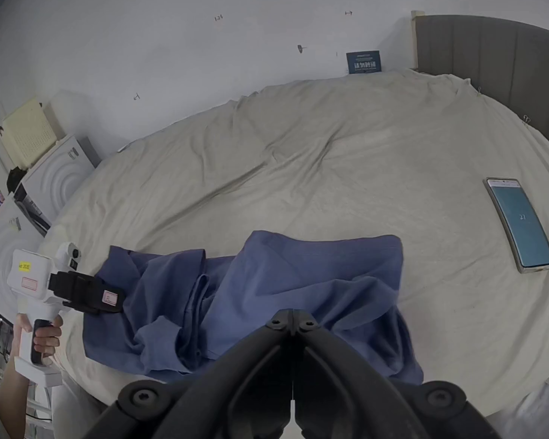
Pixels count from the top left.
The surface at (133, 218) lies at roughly 41.9 centimetres from the camera.
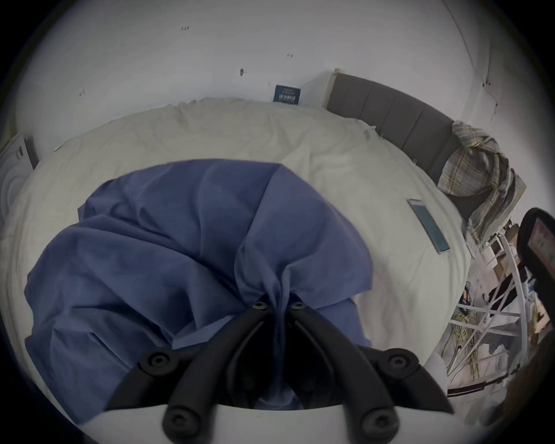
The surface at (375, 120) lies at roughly 61.3 centimetres from the camera.
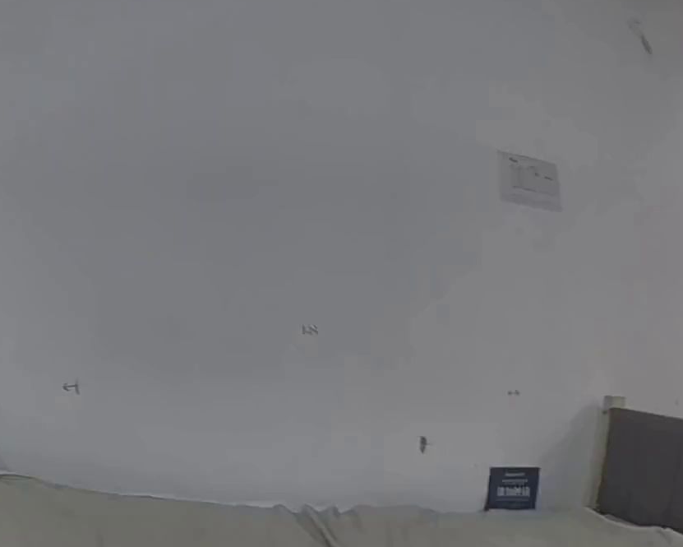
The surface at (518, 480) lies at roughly 125.3 centimetres from the camera.
